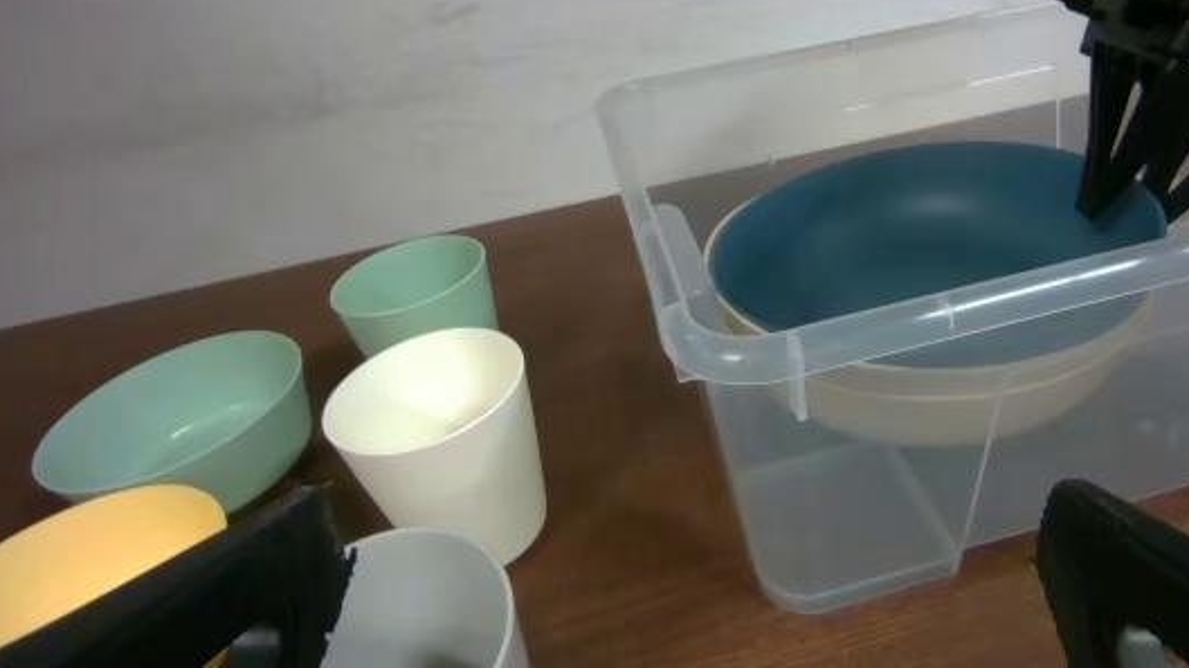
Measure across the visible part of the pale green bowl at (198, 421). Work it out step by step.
Real size ≈ 12.0 cm
Edges: (59, 421), (309, 421)
Apparent size = 309 − 59 = 250 px
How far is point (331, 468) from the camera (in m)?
0.38
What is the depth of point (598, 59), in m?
0.57
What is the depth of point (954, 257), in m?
0.41
